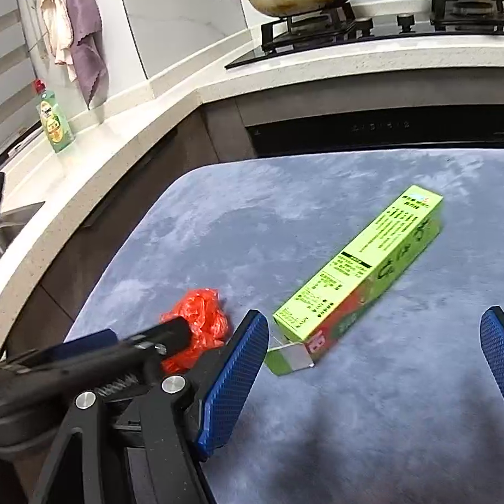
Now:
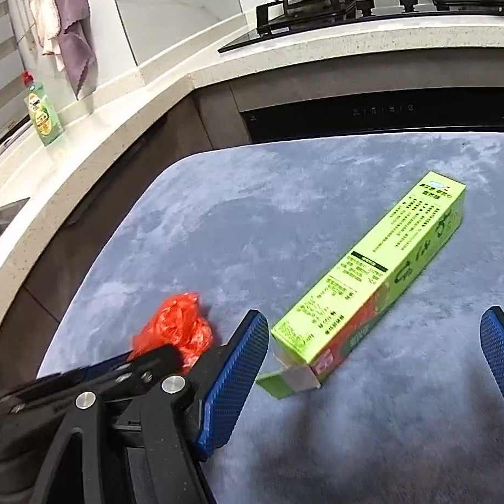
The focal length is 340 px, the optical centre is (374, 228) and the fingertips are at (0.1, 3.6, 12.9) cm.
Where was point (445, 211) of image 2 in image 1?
[422, 219]
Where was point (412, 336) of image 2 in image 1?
[393, 325]
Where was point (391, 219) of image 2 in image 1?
[376, 225]
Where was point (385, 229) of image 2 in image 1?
[370, 233]
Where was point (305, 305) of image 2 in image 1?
[302, 295]
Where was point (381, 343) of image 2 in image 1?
[367, 330]
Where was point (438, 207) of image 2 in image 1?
[417, 215]
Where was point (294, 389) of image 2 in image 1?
[291, 367]
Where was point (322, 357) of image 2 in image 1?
[314, 337]
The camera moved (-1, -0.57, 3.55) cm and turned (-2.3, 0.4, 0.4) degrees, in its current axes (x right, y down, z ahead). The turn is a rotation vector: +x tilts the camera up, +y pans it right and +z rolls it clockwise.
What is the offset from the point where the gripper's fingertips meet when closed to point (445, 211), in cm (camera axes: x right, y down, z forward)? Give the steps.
Match in image 1: (422, 219)
Lens distortion: small
Corrected for the turn = (422, 219) rotated by (2.3, -0.4, -0.4) degrees = (420, 205)
Shift in x = 420 - 445 = -25 px
Pixels from centre = 420 - 374 = 46 px
Depth = (focal length * move right - pixels from centre * move ahead) / shift = (340 * (-1) - 46 * 3.55) / (-25) = (-340 - 163.3) / (-25) = -503.3 / (-25) = 20.1 cm
Right of the camera = (x - centre x) * depth / focal length = (445 - 374) * 20.1 / 340 = 4.2 cm
Down from the camera = (y - centre y) * depth / focal length = (211 - 228) * 20.1 / 340 = -1.0 cm
From the fingertips = (right, down, depth) - fingertips = (4.2, -1.0, 20.1) - (0.1, 3.6, 12.9) = (4.1, -4.6, 7.2) cm
Between the fingers? no
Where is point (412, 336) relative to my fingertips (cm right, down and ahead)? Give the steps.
Match in image 1: (393, 325)
Lens distortion: small
Corrected for the turn = (393, 325) rotated by (2.3, -0.4, -0.4) degrees = (391, 310)
Shift in y = 310 - 336 = -26 px
Pixels from centre = 310 - 228 = 82 px
Depth = (focal length * move down - pixels from centre * move ahead) / shift = (340 * (-0.57) - 82 * 3.55) / (-26) = (-193.8 - 291.1) / (-26) = -484.9 / (-26) = 18.6 cm
Right of the camera ≈ 2.1 cm
Down from the camera ≈ 6.2 cm
From the fingertips = (right, down, depth) - fingertips = (2.1, 6.2, 18.6) - (0.1, 3.6, 12.9) = (2.0, 2.6, 5.7) cm
Between the fingers? no
